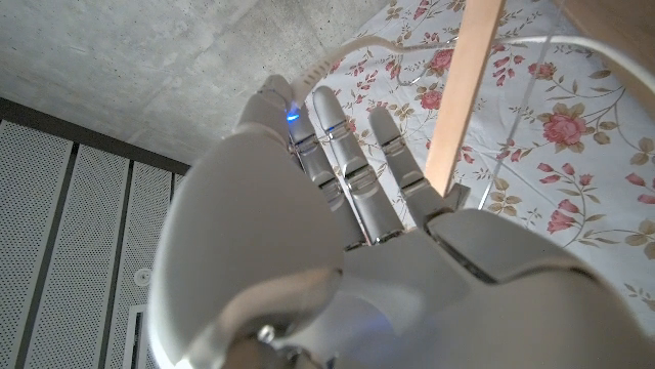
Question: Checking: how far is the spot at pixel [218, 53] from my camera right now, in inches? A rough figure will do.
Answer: 33 in

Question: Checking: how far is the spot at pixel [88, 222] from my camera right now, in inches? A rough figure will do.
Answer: 36 in

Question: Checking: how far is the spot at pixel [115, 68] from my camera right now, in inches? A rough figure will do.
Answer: 32 in

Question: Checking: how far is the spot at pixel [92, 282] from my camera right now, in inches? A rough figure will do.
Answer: 34 in

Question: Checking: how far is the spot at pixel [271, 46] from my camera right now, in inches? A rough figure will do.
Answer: 34 in

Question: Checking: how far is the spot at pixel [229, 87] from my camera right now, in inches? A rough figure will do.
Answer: 39 in

